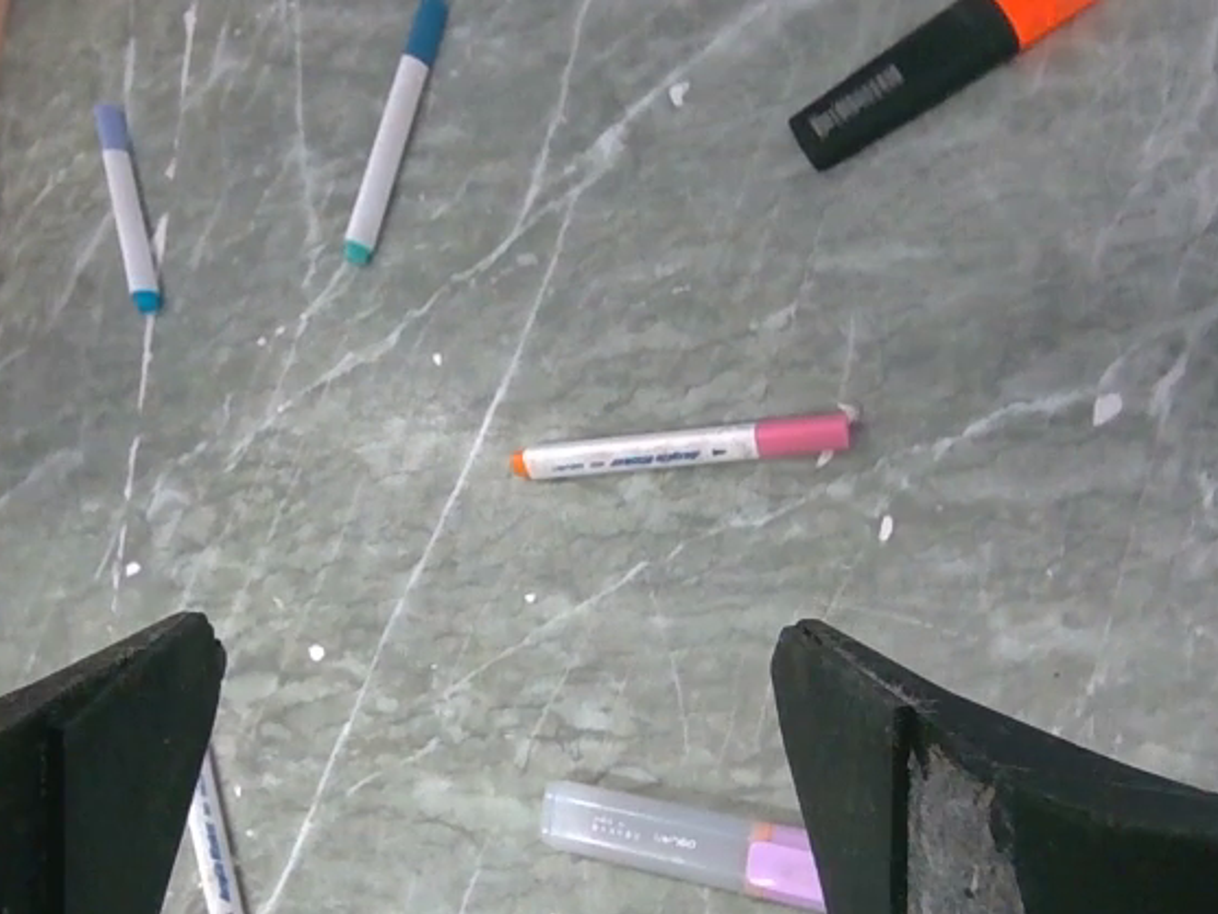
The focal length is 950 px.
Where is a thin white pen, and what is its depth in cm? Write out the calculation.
Position in the image: (650, 449)
Edge pixels: (510, 470), (853, 429)
Size in pixels = sqrt((853 - 510)**2 + (470 - 429)**2) = 345 px
True size ~ 12.4 cm
Distance = focal length * true size / size in pixels = 950 * 12.4 / 345 = 34.1 cm
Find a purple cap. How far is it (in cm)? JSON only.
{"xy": [786, 869], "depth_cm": 29.4}
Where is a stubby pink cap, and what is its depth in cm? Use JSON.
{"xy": [801, 434], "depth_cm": 32.1}
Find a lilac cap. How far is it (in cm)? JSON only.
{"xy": [114, 127], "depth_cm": 48.5}
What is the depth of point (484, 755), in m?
0.357
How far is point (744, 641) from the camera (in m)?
0.327
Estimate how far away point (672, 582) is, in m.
0.340
